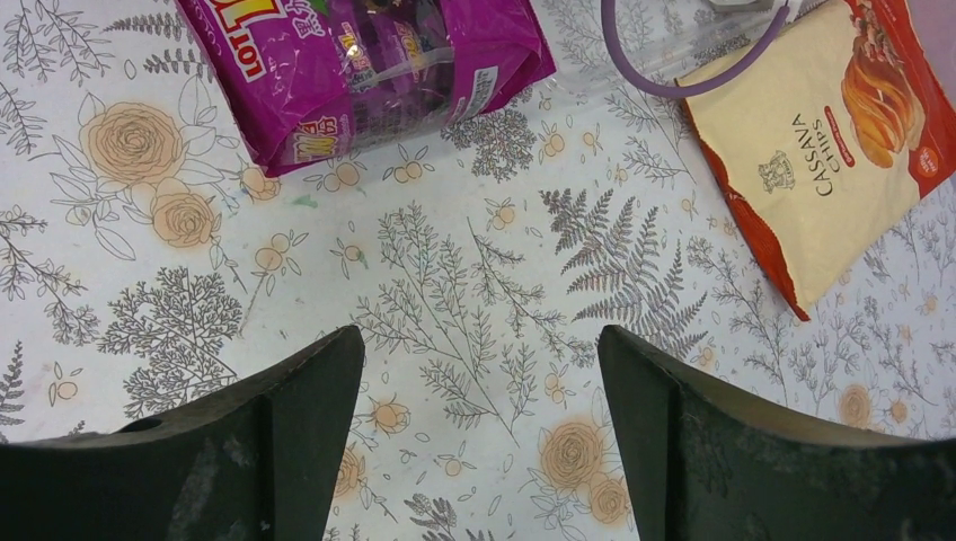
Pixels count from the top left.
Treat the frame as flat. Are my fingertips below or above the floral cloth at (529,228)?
below

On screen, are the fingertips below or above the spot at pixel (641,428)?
above

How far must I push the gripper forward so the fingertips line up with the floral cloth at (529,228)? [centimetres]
13.4

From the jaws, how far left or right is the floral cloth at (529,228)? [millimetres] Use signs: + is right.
+29

